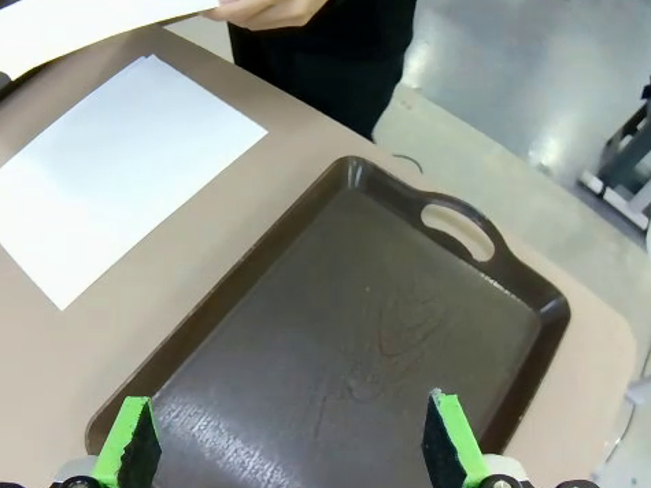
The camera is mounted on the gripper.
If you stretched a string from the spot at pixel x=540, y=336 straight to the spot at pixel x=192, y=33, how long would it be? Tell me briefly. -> Close to 1.98 m.
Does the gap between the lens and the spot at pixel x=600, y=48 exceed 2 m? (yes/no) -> yes
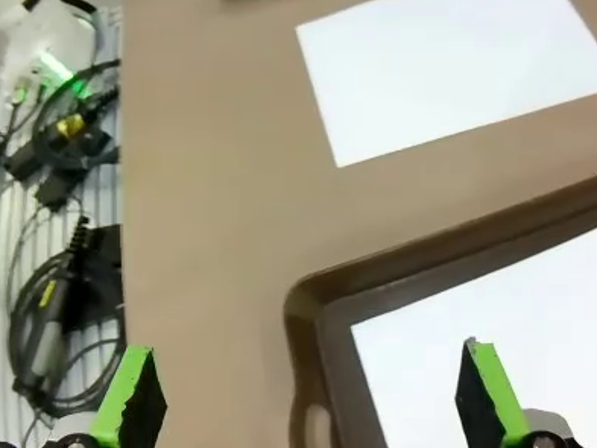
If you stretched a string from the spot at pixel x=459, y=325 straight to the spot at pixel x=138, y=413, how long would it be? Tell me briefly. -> Close to 0.35 m.
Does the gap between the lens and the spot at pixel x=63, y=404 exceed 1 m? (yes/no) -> no
